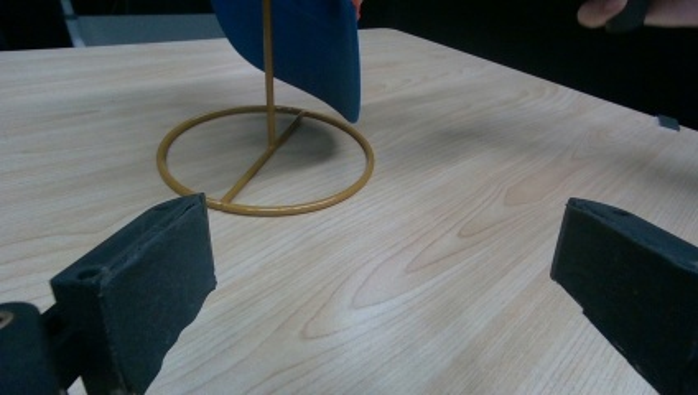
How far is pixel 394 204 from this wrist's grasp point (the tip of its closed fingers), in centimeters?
13.0

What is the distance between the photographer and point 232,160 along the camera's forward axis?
0.264 meters

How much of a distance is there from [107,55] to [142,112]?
0.589 ft

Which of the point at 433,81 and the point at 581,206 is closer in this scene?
the point at 581,206

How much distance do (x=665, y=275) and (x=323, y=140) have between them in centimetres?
26.1

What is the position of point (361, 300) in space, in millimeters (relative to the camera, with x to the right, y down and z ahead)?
(6, 50, 175)

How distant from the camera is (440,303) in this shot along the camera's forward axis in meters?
0.179

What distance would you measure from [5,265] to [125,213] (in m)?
0.055

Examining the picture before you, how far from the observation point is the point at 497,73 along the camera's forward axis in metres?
0.554

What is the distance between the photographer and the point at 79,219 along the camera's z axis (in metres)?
0.198

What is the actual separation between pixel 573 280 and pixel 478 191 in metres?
0.189

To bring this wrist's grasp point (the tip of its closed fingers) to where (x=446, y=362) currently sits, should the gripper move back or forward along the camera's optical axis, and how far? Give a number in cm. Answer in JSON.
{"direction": "forward", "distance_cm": 4.0}

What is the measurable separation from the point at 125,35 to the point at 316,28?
5.414 feet

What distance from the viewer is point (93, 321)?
56mm

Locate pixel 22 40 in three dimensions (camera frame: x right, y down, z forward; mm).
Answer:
(-1348, -651, 1467)

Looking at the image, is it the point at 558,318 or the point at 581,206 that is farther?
the point at 558,318

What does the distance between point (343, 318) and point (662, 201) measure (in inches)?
11.43

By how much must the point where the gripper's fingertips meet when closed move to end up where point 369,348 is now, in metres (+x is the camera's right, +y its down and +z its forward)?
(-0.001, 0.058, 0.041)

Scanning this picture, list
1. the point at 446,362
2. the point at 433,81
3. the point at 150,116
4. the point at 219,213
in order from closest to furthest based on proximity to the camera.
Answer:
the point at 446,362, the point at 219,213, the point at 150,116, the point at 433,81

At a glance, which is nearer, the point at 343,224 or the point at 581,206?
the point at 581,206

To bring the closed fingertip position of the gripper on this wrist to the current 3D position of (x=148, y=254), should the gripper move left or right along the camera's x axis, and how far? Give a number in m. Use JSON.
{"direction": "left", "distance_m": 0.047}

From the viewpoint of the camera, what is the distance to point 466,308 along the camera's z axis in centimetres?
17.8

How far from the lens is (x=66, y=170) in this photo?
23.2cm

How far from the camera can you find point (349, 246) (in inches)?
8.06

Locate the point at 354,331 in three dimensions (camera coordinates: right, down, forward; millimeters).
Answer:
(2, 60, 161)

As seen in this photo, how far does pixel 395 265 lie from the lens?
0.196 metres

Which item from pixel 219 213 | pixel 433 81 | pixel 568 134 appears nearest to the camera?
pixel 219 213
